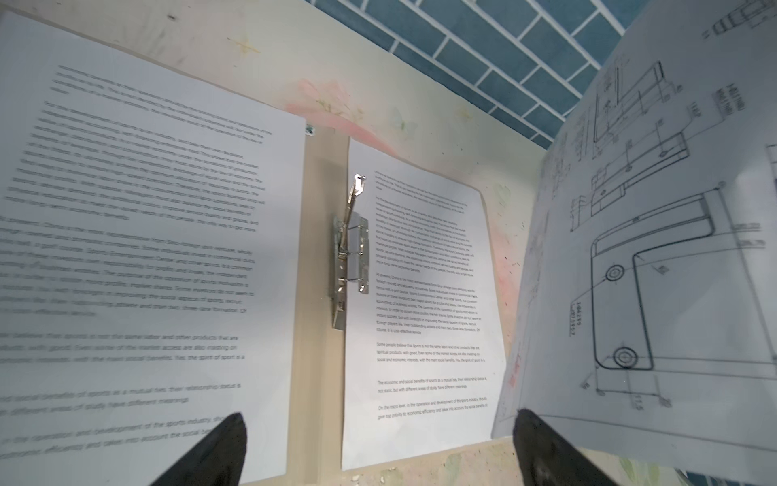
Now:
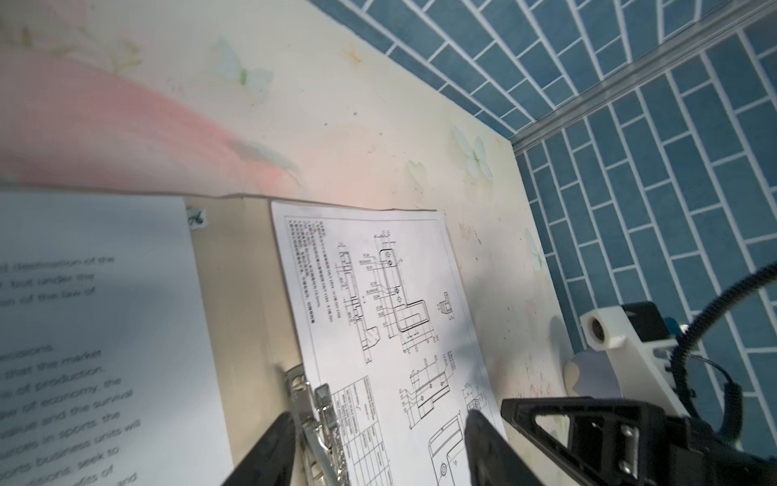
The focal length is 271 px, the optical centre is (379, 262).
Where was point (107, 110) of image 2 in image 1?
[347, 131]
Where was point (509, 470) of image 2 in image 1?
on the gripper
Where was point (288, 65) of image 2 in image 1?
[421, 115]
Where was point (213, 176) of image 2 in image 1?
[382, 166]
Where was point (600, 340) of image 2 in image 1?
moved
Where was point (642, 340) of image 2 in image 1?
moved
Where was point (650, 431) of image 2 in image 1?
moved
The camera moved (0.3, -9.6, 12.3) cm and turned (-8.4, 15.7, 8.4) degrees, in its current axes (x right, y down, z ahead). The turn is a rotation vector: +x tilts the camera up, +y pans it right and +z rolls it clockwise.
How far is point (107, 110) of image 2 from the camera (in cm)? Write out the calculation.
In image 1: (347, 131)
Lens distortion: small, but non-square pixels can throw off triangulation
Depth ~ 14.3 cm
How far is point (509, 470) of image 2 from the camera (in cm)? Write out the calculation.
In image 1: it moves with the camera, so can't triangulate
Depth ~ 6.5 cm
